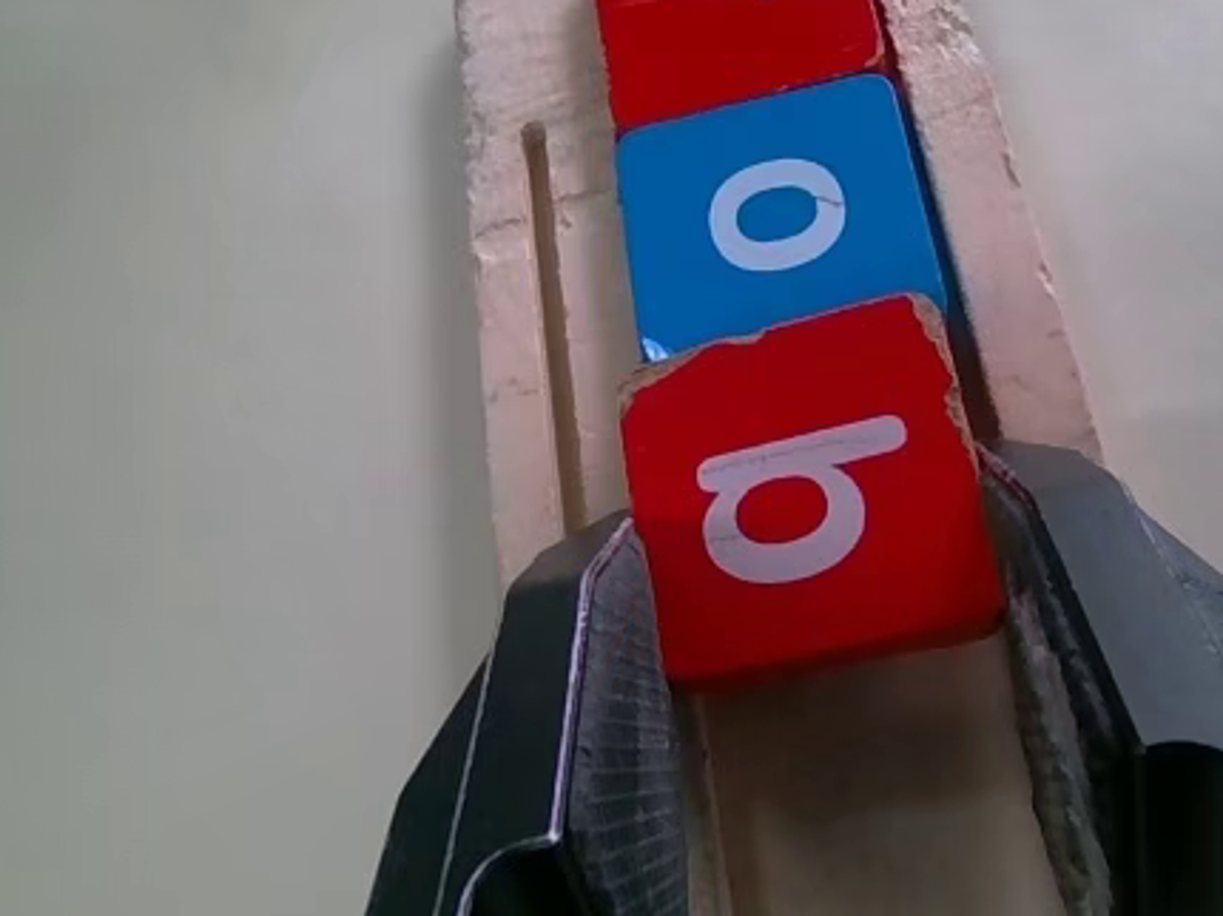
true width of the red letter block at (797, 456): 0.03 m.
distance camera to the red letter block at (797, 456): 0.10 m.
